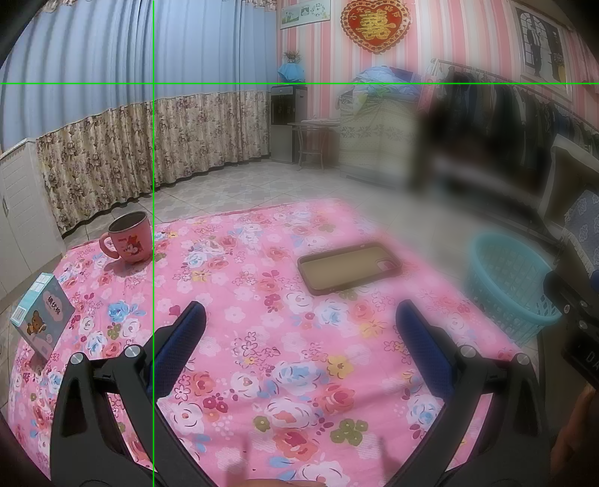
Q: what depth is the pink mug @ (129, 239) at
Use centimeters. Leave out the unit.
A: 29.2
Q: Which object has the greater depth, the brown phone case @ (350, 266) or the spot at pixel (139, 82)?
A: spot at pixel (139, 82)
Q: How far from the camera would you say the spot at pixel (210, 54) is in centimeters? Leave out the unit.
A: 180.2
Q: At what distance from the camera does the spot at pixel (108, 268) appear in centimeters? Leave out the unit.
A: 30.5
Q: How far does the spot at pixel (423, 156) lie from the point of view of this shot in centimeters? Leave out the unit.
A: 193.2
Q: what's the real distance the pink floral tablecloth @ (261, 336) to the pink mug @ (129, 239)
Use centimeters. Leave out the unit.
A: 25.7
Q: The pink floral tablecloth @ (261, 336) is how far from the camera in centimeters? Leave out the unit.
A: 22.6
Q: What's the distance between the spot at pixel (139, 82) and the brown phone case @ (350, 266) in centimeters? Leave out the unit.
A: 241.6
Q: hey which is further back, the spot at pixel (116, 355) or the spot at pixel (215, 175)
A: spot at pixel (215, 175)
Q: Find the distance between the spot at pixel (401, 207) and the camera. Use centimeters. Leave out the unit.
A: 171.4
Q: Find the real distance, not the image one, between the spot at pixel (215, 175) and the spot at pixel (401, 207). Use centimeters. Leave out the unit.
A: 193.0
